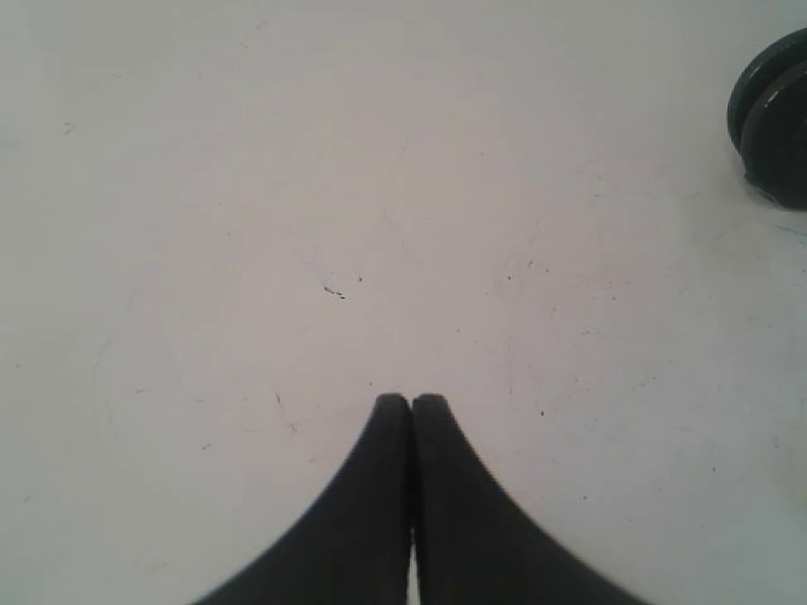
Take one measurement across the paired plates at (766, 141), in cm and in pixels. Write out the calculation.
Physical size: about 8.7 cm
Edge pixels: (766, 48), (766, 197)
Size in pixels = 197 - 48 = 149 px
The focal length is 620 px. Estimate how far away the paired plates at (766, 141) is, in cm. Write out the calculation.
Depth = focal length * physical size / size in pixels = 620 * 8.7 / 149 = 36.2 cm
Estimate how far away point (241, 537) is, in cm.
23.2
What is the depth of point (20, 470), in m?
0.252
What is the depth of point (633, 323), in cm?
31.3
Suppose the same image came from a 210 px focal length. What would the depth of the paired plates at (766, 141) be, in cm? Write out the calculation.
Depth = focal length * physical size / size in pixels = 210 * 8.7 / 149 = 12.3 cm
